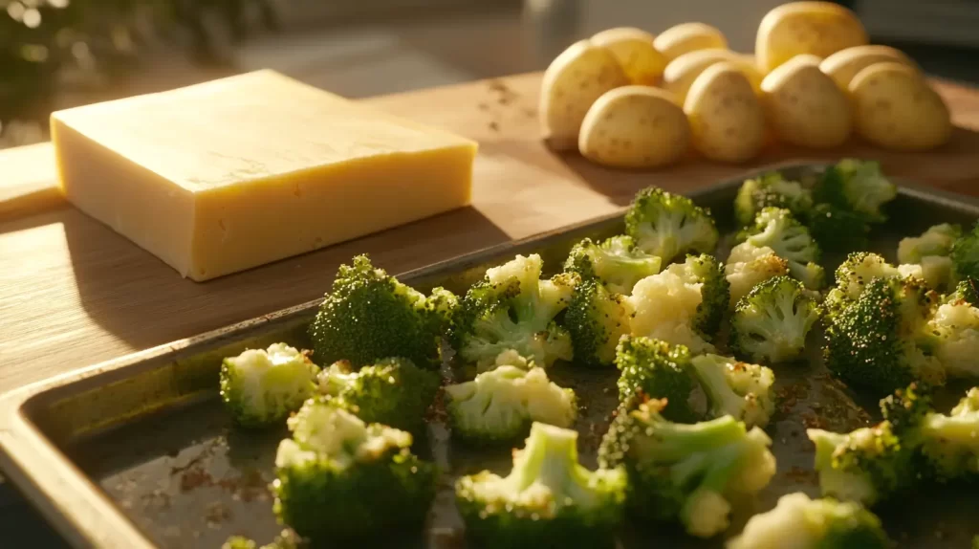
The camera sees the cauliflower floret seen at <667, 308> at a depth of 554 mm.
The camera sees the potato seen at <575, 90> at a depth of 799 mm.
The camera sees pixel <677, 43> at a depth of 860 mm.
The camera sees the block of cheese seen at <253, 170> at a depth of 655 mm.
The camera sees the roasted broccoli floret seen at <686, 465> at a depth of 471 mm.
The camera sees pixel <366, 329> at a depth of 537 mm.
